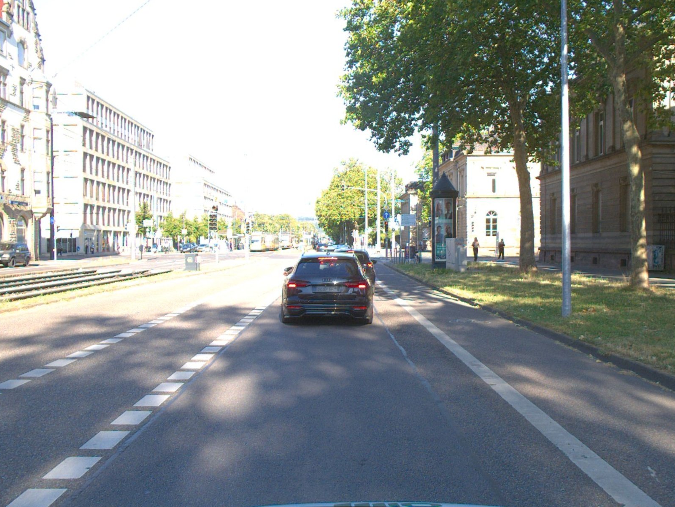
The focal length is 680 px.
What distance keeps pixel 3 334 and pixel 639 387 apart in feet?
32.2

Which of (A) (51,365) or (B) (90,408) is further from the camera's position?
(A) (51,365)

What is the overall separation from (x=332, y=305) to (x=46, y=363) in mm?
5672

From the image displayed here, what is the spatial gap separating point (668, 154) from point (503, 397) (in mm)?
25954

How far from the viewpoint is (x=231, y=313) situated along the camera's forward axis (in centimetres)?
1579

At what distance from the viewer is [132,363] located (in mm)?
9150

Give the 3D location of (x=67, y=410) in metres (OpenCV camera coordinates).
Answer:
(-2.54, 1.40, 6.48)

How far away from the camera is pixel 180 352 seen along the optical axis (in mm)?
9996

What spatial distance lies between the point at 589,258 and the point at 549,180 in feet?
26.9

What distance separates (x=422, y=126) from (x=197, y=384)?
22897 mm

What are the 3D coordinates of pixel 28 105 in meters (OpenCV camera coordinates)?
(-26.94, -12.26, 59.93)

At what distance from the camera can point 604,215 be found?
34.4m

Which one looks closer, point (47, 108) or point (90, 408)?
point (90, 408)

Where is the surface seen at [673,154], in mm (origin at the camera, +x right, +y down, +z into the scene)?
(14537, -4059, 29115)

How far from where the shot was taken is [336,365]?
894 centimetres

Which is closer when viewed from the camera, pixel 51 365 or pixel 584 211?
pixel 51 365

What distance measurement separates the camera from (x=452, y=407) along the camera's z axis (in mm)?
6757

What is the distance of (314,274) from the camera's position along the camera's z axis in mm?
13346

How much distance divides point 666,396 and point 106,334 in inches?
349

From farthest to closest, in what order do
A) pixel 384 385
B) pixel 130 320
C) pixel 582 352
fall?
1. pixel 130 320
2. pixel 582 352
3. pixel 384 385

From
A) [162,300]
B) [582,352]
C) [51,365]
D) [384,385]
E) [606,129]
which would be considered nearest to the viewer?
[384,385]

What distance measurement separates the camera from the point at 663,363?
327 inches

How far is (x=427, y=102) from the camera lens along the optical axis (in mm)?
26227
